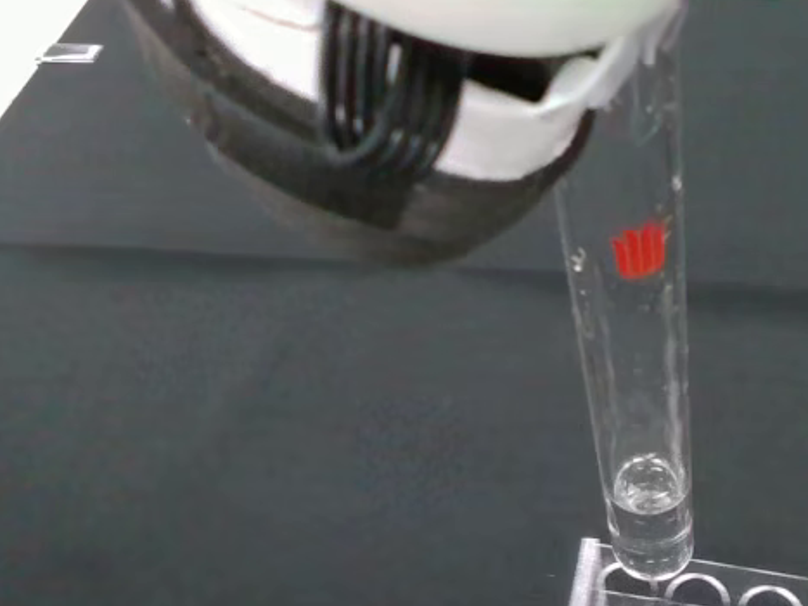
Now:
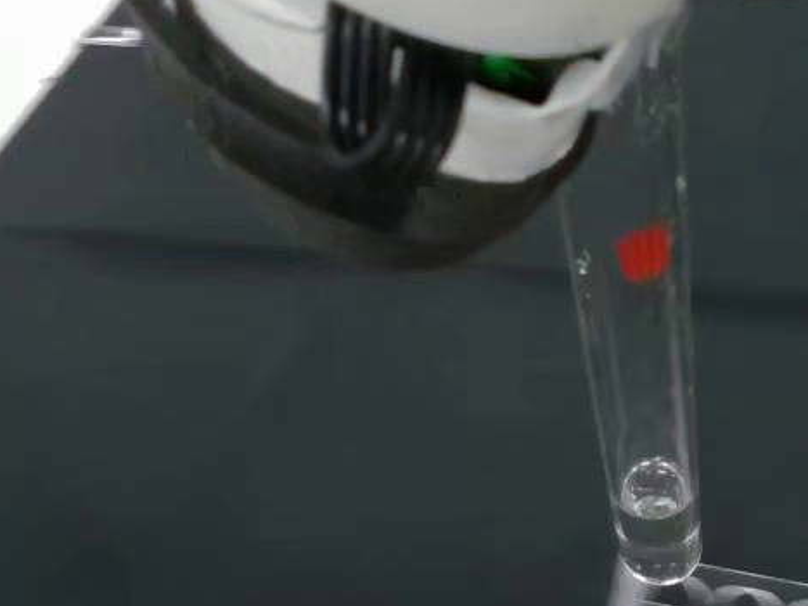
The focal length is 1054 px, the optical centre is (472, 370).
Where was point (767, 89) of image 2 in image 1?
[729, 88]
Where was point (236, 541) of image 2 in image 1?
[210, 541]
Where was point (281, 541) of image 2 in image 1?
[254, 540]
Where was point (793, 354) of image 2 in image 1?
[754, 347]
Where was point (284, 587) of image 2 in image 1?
[257, 585]
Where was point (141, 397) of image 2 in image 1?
[115, 402]
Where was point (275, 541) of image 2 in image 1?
[249, 540]
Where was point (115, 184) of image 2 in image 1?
[89, 192]
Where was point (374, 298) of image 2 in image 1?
[345, 300]
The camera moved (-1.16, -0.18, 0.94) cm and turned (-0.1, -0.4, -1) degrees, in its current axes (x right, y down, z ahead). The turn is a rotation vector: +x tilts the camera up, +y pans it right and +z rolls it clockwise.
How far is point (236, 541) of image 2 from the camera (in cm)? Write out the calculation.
Match in image 1: (210, 541)
Lens distortion: small
Without the rotation = (210, 541) rotated by (0.1, 0.4, 1) degrees = (215, 534)
Shift in x = 215 − 236 = -21 px
Pixels from centre = 215 − 472 = -257 px
Depth = (focal length × move right − pixels from centre × move ahead) ÷ shift = (1054 × (-1.16) − (-257) × 0.94) ÷ (-21) = (-1222.64 − (-241.58)) ÷ (-21) = -981.06 ÷ (-21) = 46.7 cm
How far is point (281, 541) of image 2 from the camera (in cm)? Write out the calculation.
Match in image 1: (254, 540)
Lens distortion: small
Without the rotation = (254, 540) rotated by (0.1, 0.4, 1) degrees = (259, 534)
Shift in x = 259 − 281 = -22 px
Pixels from centre = 259 − 472 = -213 px
Depth = (focal length × move right − pixels from centre × move ahead) ÷ shift = (1054 × (-1.16) − (-213) × 0.94) ÷ (-22) = (-1222.64 − (-200.22)) ÷ (-22) = -1022.42 ÷ (-22) = 46.5 cm
